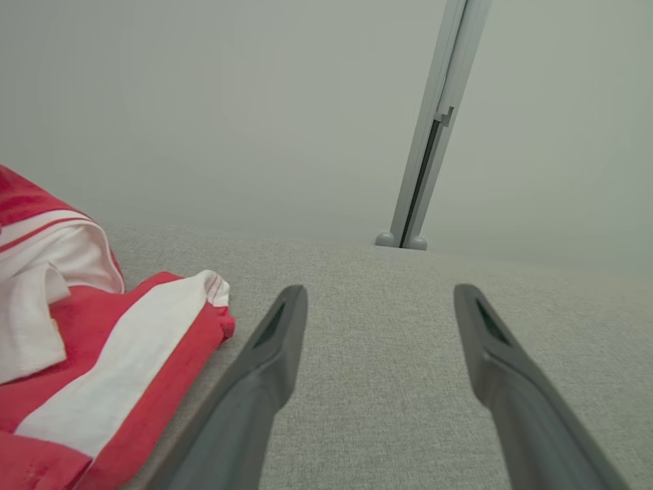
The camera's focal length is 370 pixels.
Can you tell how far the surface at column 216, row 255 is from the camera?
Its depth is about 36.1 cm.
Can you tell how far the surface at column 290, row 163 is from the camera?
Its depth is about 68.8 cm.
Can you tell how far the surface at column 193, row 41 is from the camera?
Its depth is about 60.1 cm.
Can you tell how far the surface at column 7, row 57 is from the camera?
Its depth is about 60.7 cm.
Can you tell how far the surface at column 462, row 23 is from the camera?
Its depth is about 58.9 cm.
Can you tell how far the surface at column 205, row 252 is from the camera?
Its depth is about 36.4 cm.
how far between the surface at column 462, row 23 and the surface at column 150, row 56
Approximately 48.7 cm.
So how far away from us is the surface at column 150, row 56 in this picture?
Roughly 61.0 cm.
